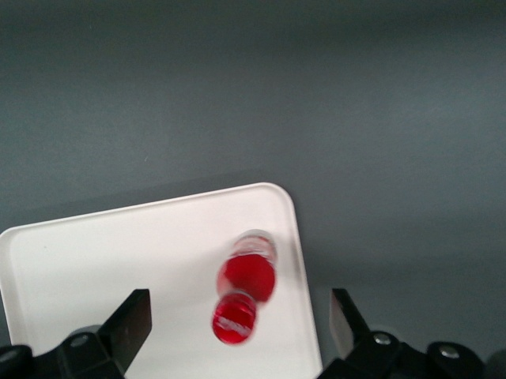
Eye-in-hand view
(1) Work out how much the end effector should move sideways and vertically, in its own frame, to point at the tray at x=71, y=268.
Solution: The gripper should go 222 millimeters left and 73 millimeters down.
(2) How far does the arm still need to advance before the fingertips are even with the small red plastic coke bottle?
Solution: 82 millimeters.
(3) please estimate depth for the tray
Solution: The depth is 376 millimeters.
